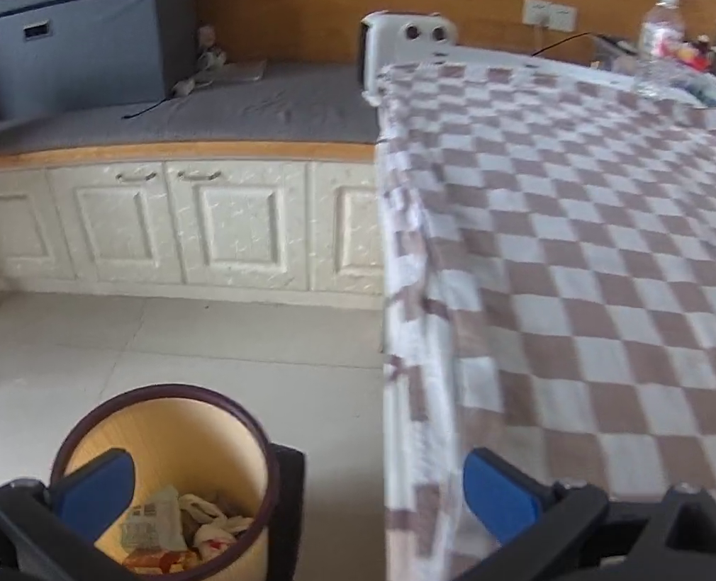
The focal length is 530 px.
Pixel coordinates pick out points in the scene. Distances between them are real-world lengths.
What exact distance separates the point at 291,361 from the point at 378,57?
802 mm

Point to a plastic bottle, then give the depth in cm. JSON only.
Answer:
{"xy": [661, 45], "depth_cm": 74.7}

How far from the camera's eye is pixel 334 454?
113.0cm

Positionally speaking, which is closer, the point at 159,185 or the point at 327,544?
the point at 327,544

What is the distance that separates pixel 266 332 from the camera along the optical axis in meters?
1.415

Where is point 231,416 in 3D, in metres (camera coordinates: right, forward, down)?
(-0.145, 0.583, 0.146)

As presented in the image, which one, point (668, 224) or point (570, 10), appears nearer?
point (668, 224)

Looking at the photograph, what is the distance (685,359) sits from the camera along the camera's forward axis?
0.329 m

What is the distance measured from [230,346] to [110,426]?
0.800 meters

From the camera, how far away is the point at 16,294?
1.490 metres

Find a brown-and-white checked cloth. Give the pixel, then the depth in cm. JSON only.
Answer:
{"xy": [612, 272], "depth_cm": 40.7}

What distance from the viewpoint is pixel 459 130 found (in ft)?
2.013

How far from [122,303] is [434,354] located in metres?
1.395

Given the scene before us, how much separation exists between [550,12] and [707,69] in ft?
1.796

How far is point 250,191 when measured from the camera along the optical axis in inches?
49.85

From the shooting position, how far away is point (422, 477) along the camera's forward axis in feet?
0.825

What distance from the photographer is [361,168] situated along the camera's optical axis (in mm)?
1221

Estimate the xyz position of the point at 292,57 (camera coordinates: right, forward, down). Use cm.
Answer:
(-19.9, 159.8, -76.7)

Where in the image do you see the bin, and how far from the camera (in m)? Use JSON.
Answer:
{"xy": [179, 435], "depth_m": 0.631}

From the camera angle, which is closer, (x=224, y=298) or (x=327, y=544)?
(x=327, y=544)
